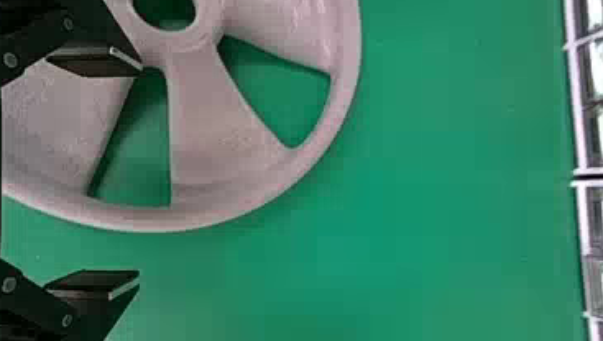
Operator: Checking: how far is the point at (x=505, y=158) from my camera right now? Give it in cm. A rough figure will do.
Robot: 40 centimetres
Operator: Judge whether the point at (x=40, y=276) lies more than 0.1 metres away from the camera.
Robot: yes
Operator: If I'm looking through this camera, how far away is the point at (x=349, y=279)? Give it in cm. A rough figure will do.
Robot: 32 centimetres
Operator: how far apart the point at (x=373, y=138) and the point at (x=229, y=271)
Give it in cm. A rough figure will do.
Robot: 18 centimetres
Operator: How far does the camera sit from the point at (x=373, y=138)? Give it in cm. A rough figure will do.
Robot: 34 centimetres
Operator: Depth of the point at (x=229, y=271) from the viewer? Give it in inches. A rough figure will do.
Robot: 11 inches
